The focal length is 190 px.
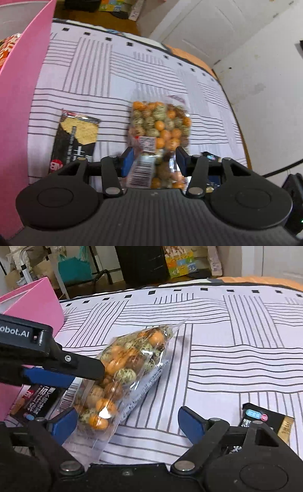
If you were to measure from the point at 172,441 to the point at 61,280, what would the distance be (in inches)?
52.07

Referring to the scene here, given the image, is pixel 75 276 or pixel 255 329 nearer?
pixel 255 329

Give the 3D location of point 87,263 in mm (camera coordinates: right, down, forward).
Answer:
(-490, -855, 1321)

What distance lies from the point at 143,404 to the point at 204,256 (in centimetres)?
166.7

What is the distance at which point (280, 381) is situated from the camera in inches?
7.10

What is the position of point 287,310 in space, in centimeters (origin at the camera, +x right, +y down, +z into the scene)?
(24.2, -10.0, 26.5)

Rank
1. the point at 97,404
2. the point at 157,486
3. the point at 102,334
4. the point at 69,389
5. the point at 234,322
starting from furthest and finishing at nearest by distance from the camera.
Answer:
the point at 102,334 → the point at 234,322 → the point at 69,389 → the point at 97,404 → the point at 157,486

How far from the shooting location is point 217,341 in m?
0.24

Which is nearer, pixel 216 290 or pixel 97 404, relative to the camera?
pixel 97 404

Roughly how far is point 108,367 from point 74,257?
141.7 centimetres

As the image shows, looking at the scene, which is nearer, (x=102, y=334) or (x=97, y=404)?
(x=97, y=404)

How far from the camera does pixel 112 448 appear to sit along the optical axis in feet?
0.54

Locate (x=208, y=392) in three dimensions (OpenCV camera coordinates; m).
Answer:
(0.059, 0.024, 0.192)

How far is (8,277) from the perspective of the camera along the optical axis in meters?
1.26

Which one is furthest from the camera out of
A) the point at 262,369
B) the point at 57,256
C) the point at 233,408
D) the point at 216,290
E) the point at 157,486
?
the point at 57,256

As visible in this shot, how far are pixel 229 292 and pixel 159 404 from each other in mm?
272

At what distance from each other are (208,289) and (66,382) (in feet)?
1.03

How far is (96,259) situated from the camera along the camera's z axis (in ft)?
4.48

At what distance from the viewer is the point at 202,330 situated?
26.3 centimetres

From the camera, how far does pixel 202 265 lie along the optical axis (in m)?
1.48

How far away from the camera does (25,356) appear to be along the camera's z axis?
100mm

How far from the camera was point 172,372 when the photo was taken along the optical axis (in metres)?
0.22

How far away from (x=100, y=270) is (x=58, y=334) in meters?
1.38
